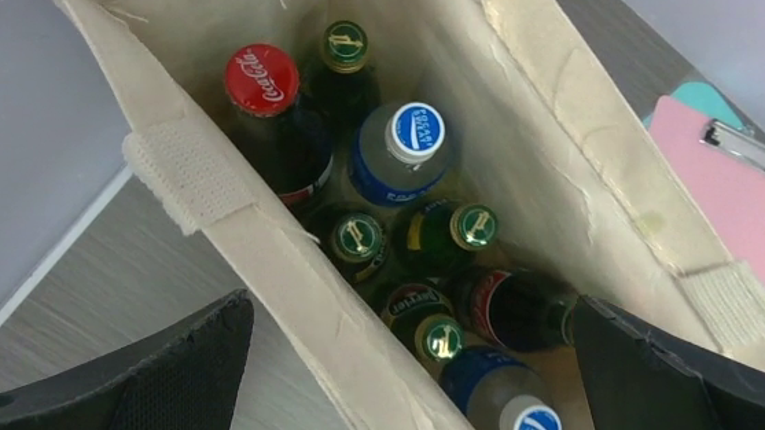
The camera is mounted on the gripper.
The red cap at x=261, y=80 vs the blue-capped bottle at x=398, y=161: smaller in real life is the red cap.
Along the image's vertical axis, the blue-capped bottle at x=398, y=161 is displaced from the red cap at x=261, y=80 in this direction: down.
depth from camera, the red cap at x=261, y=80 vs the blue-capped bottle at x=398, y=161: closer
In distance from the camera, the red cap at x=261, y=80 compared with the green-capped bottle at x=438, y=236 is closer.
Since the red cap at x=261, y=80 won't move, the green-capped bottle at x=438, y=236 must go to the left in the image to meet it.
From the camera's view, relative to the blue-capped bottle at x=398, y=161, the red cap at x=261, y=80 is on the left.
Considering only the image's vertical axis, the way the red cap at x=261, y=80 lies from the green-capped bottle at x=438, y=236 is up.
